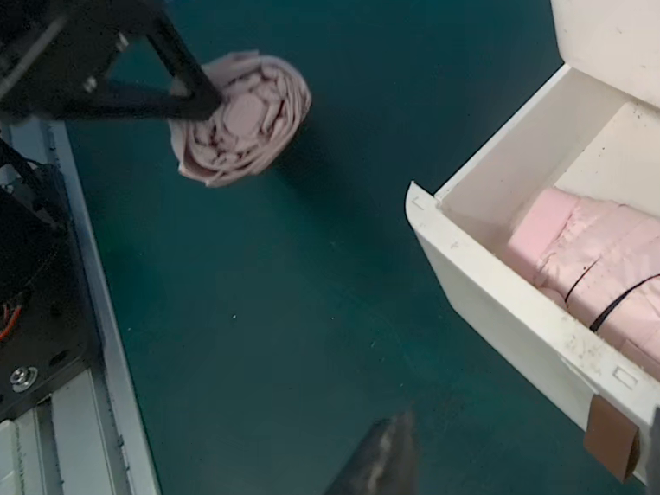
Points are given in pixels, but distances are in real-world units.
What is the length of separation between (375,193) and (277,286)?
0.082 meters

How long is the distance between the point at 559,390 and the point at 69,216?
392 mm

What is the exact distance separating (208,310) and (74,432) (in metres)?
0.085

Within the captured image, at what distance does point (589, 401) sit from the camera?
23.3 cm

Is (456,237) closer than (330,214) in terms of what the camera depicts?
Yes

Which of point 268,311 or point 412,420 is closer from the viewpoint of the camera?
point 412,420

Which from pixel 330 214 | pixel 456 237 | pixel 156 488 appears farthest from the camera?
pixel 330 214

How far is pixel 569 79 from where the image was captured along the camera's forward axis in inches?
11.88

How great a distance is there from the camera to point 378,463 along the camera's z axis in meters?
0.086

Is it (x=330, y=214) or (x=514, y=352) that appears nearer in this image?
(x=514, y=352)

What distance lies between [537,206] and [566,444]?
4.39 inches

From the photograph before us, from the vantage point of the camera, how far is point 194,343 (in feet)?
1.340

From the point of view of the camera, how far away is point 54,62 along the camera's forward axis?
275mm

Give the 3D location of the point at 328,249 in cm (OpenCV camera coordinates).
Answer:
(0.3, 0.0, 40.4)

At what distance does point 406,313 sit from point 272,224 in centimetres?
12.7

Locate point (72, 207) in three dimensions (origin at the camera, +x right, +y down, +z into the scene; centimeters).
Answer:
(-18.4, -3.5, 53.4)

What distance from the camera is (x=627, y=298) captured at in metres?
0.248

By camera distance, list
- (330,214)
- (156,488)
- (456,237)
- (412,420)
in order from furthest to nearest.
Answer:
(330,214) → (156,488) → (412,420) → (456,237)

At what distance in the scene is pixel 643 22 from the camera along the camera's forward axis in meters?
0.232

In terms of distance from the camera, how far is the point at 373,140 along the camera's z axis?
1.456 ft

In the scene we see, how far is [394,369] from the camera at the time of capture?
0.338m

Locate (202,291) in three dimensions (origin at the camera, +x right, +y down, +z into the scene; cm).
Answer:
(-7.3, 2.2, 42.8)

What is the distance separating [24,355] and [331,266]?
189mm
